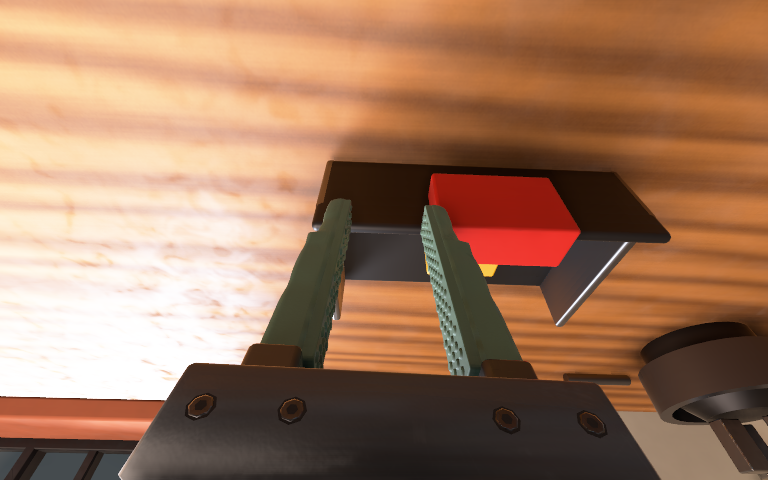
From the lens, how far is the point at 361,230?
7.45 inches

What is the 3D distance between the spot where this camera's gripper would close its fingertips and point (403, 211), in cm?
3.2

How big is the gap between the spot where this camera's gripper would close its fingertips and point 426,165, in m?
0.085

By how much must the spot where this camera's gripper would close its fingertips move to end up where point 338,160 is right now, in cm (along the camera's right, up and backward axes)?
(-3.6, 4.7, -7.0)

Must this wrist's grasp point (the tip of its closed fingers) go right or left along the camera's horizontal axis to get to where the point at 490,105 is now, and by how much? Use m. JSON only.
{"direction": "right", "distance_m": 0.068}

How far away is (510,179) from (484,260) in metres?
0.055

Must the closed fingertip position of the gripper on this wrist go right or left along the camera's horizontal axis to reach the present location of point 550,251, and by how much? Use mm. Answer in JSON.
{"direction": "right", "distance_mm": 91}

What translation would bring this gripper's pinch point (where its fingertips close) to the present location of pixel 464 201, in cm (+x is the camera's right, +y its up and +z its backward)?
(4.4, 0.9, -1.2)

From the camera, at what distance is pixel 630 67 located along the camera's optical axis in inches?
7.48

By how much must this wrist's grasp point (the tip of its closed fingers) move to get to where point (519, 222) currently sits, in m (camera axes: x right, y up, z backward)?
(0.071, -0.003, -0.001)

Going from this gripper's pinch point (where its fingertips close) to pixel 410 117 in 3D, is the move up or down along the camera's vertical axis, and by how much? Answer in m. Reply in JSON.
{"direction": "up", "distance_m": 0.070}

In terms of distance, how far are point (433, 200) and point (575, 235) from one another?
7.8 cm

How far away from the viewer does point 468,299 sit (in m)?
0.098

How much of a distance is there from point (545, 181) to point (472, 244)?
0.069m

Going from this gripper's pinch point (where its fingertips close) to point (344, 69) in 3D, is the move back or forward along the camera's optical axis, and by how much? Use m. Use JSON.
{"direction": "forward", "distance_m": 0.025}

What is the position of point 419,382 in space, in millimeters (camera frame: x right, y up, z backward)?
(7, -27, -60)

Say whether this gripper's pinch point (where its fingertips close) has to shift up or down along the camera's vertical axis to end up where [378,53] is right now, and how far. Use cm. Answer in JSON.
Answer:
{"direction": "up", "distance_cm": 9.7}

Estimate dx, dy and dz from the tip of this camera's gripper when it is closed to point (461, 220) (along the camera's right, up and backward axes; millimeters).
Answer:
(39, -2, -1)

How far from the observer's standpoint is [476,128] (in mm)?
218

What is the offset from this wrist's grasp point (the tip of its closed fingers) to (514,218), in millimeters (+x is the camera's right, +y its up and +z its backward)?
(69, -1, -3)
